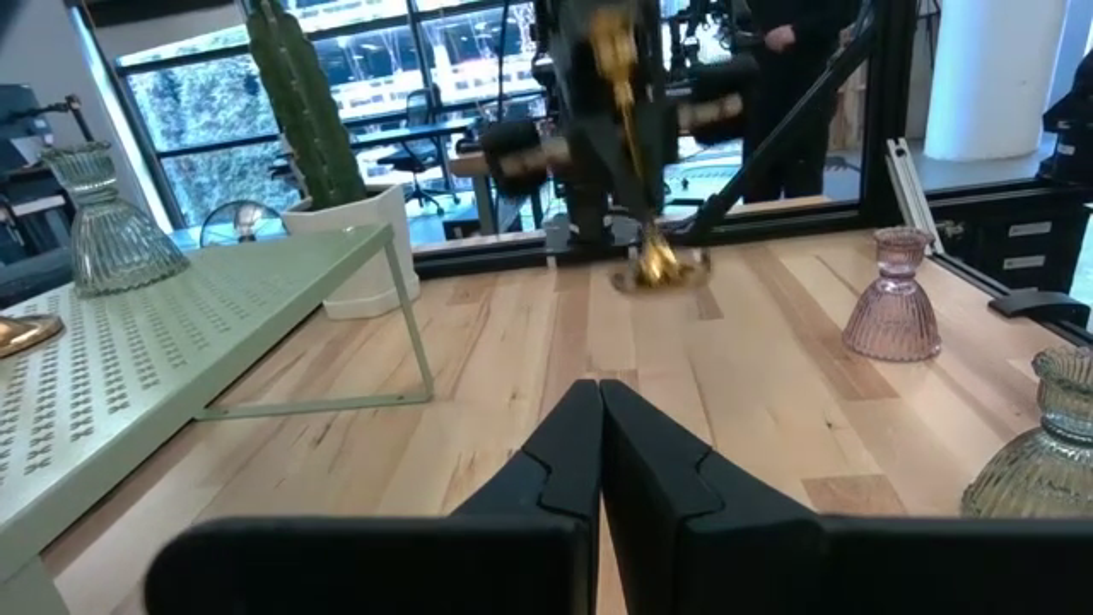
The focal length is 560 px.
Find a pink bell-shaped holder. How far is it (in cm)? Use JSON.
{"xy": [890, 333], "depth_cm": 43.0}
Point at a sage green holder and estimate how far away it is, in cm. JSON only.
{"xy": [161, 342], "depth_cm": 26.6}
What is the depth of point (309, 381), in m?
0.555
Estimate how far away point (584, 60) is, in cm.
35.7
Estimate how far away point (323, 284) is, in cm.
32.3
